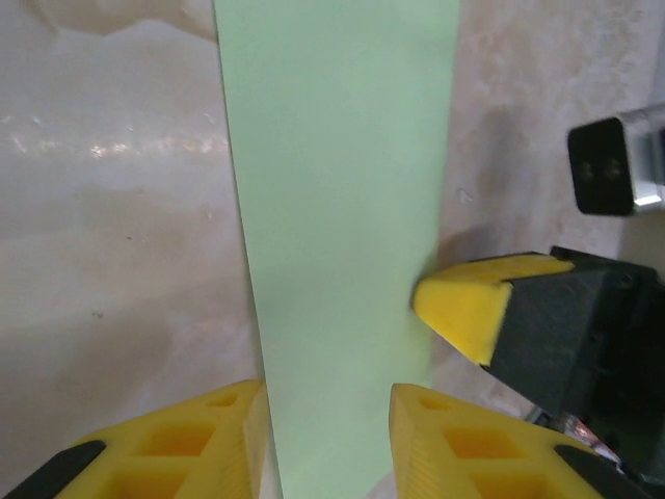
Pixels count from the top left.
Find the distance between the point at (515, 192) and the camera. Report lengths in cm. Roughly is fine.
I'd say 24 centimetres.
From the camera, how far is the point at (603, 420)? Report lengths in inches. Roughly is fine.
About 6 inches from the camera.
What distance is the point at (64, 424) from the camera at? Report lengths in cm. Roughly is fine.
It's 9 centimetres away.
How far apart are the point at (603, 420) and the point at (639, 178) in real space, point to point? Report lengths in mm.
The distance is about 94 millimetres.
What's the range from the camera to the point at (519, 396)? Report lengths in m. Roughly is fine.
It's about 0.33 metres away.
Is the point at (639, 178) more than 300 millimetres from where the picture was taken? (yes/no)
no
